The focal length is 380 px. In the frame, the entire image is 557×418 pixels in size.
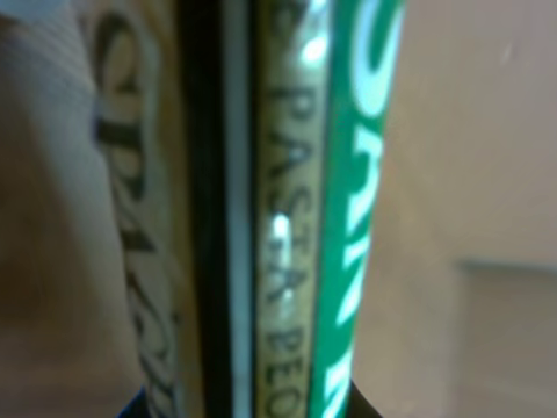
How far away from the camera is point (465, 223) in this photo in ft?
1.83

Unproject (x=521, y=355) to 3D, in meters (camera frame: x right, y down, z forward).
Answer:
(0.438, 0.265, 0.713)

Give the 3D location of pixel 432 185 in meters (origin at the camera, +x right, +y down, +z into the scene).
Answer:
(0.188, -0.029, 0.479)

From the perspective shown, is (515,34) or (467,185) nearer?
(515,34)

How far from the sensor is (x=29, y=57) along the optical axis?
12.5 cm

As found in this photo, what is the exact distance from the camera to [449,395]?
61.6cm

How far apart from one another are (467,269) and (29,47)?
736 millimetres

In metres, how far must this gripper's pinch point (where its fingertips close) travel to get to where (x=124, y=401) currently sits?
0.10

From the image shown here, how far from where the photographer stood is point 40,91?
0.420 feet

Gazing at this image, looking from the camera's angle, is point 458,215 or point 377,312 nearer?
point 377,312

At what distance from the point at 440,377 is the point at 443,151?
0.35m

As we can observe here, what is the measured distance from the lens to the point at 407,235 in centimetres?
44.1

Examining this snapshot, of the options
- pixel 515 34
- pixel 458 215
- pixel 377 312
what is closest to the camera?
pixel 515 34

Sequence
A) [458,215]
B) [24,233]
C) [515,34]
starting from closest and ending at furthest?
[24,233] → [515,34] → [458,215]

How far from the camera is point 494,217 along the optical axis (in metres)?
0.52

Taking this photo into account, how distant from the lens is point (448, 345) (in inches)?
23.80

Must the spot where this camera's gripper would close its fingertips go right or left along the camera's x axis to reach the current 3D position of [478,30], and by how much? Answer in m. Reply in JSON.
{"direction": "right", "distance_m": 0.147}

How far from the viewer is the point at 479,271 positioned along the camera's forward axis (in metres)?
0.73

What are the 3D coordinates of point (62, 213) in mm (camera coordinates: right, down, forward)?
(-81, 2, 135)

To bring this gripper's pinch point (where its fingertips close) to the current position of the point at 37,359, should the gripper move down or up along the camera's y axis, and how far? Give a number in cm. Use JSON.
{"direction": "down", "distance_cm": 2.0}

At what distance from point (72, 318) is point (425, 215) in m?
0.44

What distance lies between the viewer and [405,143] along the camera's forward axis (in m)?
0.41

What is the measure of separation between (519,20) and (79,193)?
28.8 cm

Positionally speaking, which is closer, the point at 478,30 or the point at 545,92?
the point at 478,30

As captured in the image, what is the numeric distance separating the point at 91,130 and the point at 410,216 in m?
0.38

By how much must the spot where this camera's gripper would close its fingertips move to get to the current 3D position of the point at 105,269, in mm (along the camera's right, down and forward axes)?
(-63, -9, 54)
